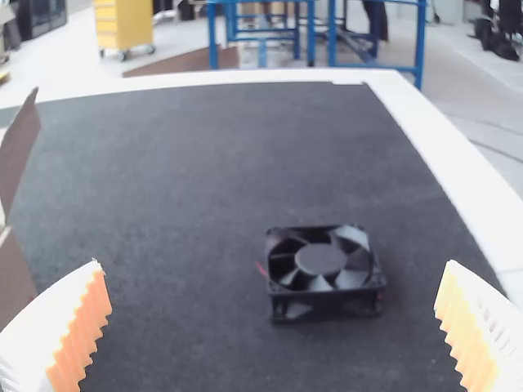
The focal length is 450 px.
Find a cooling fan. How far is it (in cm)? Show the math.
Position in the image: (324, 270)
Opposite edges: (267, 275), (380, 269)
Span in the image = sqrt((380 - 267)^2 + (275 - 269)^2) = 113 px
Actual span ≈ 9.2 cm
Distance = focal length * actual span / span in the image = 450 * 9.2 / 113 = 36.6 cm
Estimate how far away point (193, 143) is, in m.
0.66
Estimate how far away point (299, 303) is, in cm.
34.3
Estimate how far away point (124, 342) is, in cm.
33.1
